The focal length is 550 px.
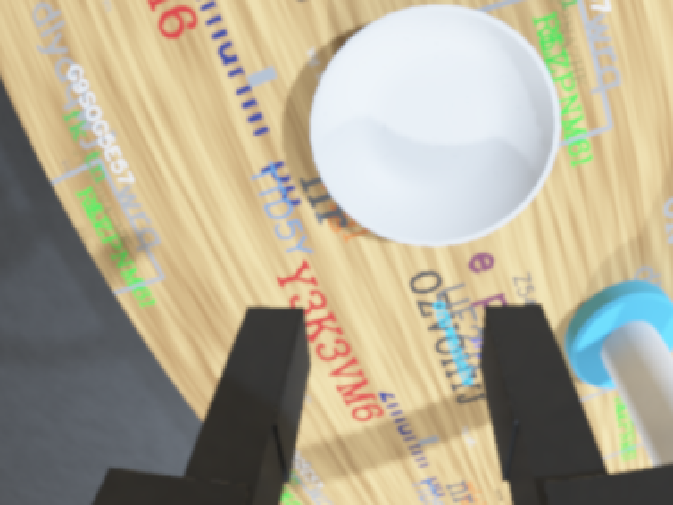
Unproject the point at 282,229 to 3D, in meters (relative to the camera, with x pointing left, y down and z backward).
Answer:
(0.034, -0.015, -0.354)

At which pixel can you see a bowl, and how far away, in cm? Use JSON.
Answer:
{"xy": [434, 125], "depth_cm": 31.0}

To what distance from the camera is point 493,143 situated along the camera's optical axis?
0.312 meters

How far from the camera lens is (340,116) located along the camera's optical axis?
302 millimetres

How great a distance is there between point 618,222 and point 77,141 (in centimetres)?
36.5

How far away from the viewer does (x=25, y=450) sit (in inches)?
58.48

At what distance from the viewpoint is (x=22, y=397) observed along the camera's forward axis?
53.47 inches

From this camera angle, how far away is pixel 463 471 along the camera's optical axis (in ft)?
1.513

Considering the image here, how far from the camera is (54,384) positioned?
4.308ft

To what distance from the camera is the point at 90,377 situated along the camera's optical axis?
4.205 ft

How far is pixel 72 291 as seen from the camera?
115.6 centimetres

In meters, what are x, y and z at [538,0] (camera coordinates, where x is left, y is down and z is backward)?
(-0.113, -0.141, -0.273)
